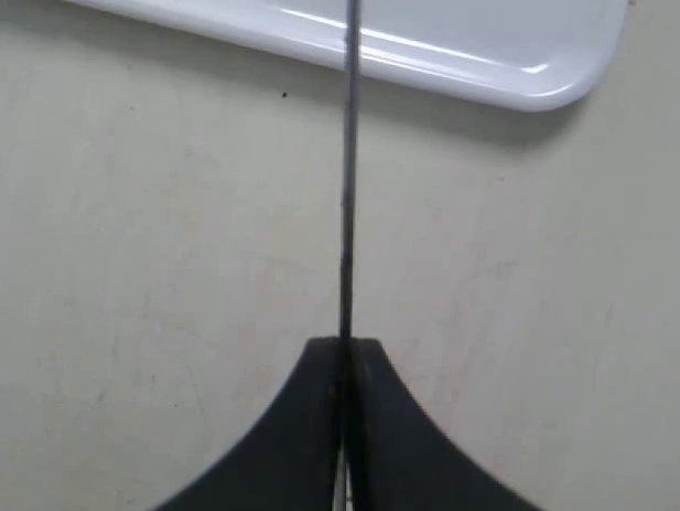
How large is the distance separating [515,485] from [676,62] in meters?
0.18

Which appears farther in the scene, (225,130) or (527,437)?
(527,437)

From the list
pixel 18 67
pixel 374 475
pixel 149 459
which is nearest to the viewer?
pixel 374 475

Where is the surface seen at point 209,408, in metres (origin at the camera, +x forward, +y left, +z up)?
(0.221, 0.052, -0.061)

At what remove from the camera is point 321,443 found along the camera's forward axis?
7.7cm

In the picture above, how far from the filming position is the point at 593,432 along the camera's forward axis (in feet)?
0.76

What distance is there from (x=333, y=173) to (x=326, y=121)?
20mm

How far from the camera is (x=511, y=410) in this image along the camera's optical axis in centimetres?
22.8

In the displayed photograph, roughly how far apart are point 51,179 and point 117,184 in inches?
0.95

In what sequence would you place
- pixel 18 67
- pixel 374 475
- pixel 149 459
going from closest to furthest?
1. pixel 374 475
2. pixel 18 67
3. pixel 149 459

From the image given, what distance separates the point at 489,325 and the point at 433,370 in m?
0.03

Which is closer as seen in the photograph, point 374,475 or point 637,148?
point 374,475

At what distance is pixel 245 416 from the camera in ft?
0.73

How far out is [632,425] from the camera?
232 millimetres

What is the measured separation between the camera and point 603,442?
23.2cm

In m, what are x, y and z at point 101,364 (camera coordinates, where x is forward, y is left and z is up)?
(0.216, 0.093, -0.043)

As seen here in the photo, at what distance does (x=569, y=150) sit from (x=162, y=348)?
7.06 inches

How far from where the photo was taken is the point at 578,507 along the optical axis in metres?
0.23

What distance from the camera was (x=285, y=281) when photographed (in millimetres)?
216

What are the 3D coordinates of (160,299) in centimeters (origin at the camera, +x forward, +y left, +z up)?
(21.4, 7.0, -1.7)

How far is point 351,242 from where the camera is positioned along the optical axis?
8.47 inches

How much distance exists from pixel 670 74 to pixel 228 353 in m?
0.21
